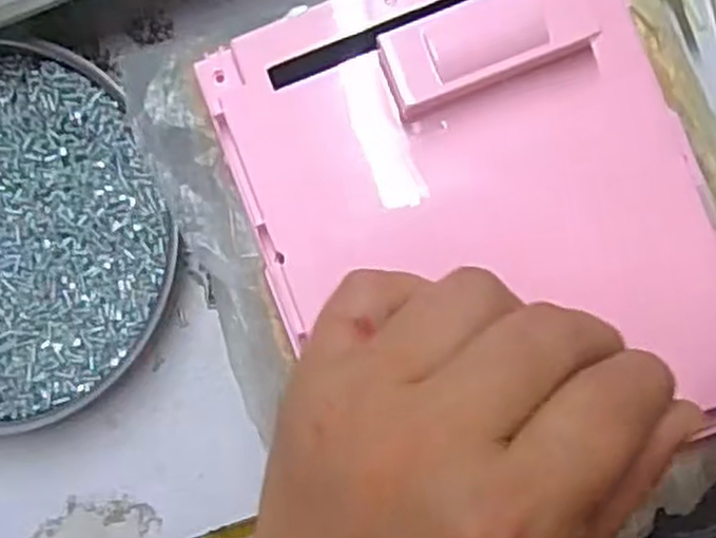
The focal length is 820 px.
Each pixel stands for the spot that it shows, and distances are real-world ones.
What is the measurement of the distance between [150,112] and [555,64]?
126 mm

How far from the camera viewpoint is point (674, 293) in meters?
0.24

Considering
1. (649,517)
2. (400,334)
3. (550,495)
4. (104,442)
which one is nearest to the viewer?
(550,495)

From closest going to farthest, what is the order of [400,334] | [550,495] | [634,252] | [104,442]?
[550,495] → [400,334] → [634,252] → [104,442]

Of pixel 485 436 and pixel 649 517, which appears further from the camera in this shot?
pixel 649 517

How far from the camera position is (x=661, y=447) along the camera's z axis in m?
0.20

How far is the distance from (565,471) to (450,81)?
11.1 cm

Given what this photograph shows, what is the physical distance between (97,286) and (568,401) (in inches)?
7.13

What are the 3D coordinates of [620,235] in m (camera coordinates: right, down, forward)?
(0.076, -0.010, 0.242)

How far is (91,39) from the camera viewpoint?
1.002 feet

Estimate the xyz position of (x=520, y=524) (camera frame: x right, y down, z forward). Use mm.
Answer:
(31, 49, 160)

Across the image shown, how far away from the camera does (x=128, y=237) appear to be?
0.949 feet

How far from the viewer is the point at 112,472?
0.30 meters

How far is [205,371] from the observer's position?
30.0 centimetres

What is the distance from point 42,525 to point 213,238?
0.13 m

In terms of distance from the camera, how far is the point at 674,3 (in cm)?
29.4

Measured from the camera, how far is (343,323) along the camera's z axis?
7.93 inches

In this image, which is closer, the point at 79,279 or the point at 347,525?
the point at 347,525

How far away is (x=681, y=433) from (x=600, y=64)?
0.346 ft

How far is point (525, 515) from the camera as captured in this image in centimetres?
16.1

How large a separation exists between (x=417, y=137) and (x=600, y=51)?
5.7 cm

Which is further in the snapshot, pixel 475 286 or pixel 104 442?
pixel 104 442

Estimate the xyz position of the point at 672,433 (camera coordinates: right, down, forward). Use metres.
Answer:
(0.075, 0.039, 0.201)
